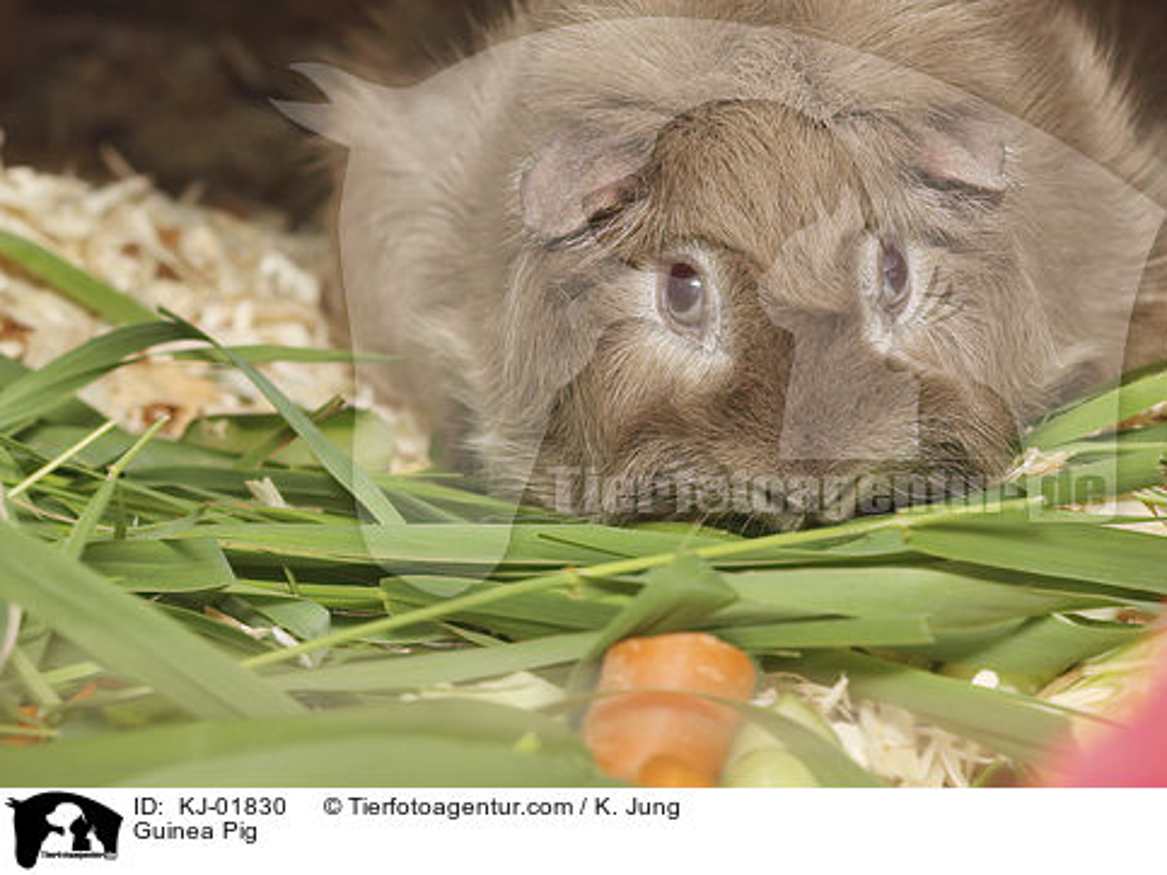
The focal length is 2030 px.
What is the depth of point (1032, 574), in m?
0.256
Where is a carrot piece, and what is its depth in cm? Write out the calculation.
Pixel: (668, 714)
Endpoints: (600, 767), (733, 646)
Size in the image = √((733 − 600)² + (767 − 646)²) = 180 px
Physical size ≈ 2.1 cm
Depth = focal length × physical size ÷ size in the image = 2030 × 2.1 ÷ 180 = 23.7 cm
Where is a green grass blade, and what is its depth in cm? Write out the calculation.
Pixel: (312, 438)
Endpoints: (177, 317), (399, 525)
Size in the image = √((399 − 177)² + (525 − 317)²) = 304 px
Physical size ≈ 4.1 cm
Depth = focal length × physical size ÷ size in the image = 2030 × 4.1 ÷ 304 = 27.4 cm
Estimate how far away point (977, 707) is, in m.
0.240
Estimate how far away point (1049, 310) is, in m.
0.284
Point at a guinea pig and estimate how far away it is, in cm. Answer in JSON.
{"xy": [779, 204], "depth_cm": 25.6}
